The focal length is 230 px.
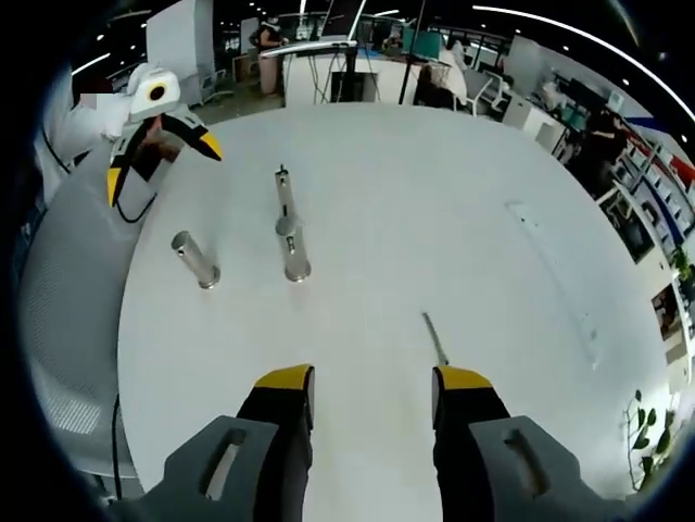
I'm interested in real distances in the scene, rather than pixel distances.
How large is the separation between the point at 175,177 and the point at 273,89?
3.35m

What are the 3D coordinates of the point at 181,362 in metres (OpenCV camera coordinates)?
(-0.160, 0.086, 0.148)

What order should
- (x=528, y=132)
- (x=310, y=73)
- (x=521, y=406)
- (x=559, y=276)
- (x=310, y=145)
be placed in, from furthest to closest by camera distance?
(x=528, y=132)
(x=310, y=73)
(x=310, y=145)
(x=559, y=276)
(x=521, y=406)

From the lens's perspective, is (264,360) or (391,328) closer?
(264,360)

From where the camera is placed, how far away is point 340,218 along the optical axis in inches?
10.00

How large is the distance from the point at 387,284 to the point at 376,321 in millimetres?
38

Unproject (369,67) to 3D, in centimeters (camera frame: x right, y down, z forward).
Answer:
(7.6, -164.0, 139.2)

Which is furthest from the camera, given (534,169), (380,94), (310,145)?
(380,94)

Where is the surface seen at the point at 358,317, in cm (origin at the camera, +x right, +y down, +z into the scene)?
(-0.1, 4.3, 19.3)

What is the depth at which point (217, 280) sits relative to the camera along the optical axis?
0.647 feet

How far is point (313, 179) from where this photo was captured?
29.0 cm

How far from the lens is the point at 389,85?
153.5 cm

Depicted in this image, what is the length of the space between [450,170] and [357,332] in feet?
1.01

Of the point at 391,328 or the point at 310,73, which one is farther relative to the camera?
the point at 310,73

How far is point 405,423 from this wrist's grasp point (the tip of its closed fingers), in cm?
7.0

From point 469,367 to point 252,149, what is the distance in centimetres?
43.6

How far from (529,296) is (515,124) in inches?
131.78

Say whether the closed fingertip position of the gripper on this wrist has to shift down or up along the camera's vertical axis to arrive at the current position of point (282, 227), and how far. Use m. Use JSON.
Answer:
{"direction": "up", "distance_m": 0.089}

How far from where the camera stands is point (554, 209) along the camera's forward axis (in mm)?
343

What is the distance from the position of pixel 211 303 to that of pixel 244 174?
20.5cm

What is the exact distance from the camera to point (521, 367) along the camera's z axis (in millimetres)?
174

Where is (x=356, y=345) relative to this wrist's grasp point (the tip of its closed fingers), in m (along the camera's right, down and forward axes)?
(-0.007, 0.002, 0.054)

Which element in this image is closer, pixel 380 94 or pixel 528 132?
pixel 380 94

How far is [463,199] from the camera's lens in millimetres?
301

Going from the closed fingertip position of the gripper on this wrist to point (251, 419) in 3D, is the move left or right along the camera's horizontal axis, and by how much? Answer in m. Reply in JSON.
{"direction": "left", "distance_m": 0.040}

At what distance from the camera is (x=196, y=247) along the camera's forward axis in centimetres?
16.7

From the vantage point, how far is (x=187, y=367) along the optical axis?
0.481 feet
